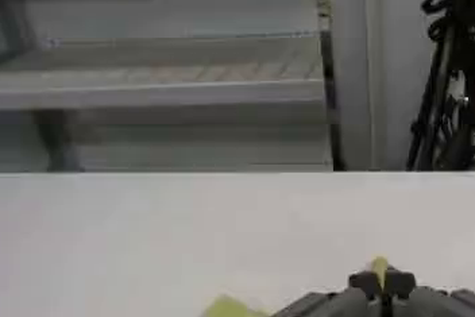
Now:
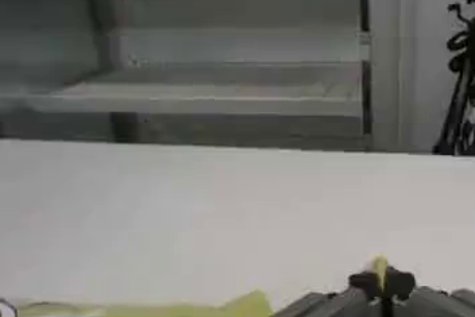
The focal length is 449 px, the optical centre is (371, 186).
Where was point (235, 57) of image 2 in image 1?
[174, 32]
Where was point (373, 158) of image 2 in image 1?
[339, 179]
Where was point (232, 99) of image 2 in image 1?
[166, 86]
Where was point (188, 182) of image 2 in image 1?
[64, 239]
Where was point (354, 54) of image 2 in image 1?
[311, 24]
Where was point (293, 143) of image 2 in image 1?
[251, 130]
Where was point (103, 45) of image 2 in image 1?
[10, 24]
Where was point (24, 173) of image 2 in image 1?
out of view
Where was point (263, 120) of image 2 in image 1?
[214, 105]
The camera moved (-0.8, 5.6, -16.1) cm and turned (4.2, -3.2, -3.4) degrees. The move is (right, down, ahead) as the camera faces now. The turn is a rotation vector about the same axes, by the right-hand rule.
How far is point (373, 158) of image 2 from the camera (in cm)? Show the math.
In image 1: (339, 179)
Lens distortion: small
Corrected for the turn = (339, 179) rotated by (-4.2, 3.2, 3.4) degrees = (364, 211)
Disparity in y = 211 − 158 = 53 px
Pixels from centre = 211 − 186 = 25 px
Depth = (focal length × move down − pixels from centre × move ahead) ÷ disparity = (449 × 5.6 − 25 × (-16.1)) ÷ 53 = (2514.4 − (-402.5)) ÷ 53 = 2916.9 ÷ 53 = 55.0 cm
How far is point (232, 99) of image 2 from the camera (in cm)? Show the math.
In image 1: (166, 86)
Lens distortion: small
Corrected for the turn = (166, 86) rotated by (-4.2, 3.2, 3.4) degrees = (203, 111)
Disparity in x = 203 − 232 = -29 px
Pixels from centre = 203 − 371 = -168 px
Depth = (focal length × move right − pixels from centre × move ahead) ÷ disparity = (449 × (-0.8) − (-168) × (-16.1)) ÷ (-29) = (-359.2 − 2704.8) ÷ (-29) = -3064 ÷ (-29) = 105.7 cm
